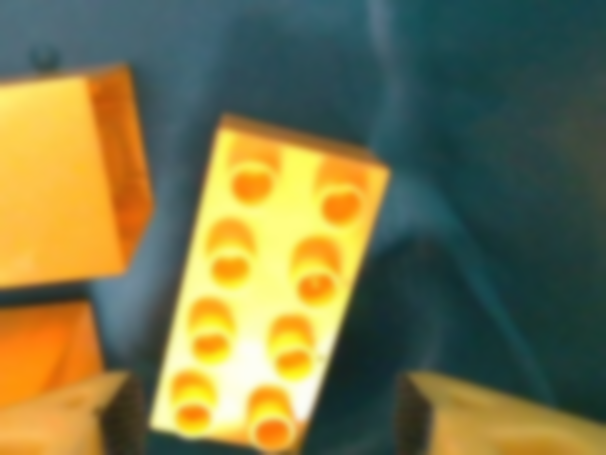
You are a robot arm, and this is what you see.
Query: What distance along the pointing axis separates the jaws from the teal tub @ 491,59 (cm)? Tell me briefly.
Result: Estimated 1.5 cm.
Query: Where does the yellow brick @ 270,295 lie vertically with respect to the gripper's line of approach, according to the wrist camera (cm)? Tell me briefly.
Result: 0.9 cm up relative to the gripper axis.
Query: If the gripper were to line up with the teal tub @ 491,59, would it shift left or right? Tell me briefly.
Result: Pretty sure it's right.
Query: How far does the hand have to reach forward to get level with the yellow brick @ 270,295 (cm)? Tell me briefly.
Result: 1.7 cm forward.
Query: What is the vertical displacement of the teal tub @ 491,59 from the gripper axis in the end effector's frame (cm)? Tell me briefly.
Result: Offset is 5.4 cm up.
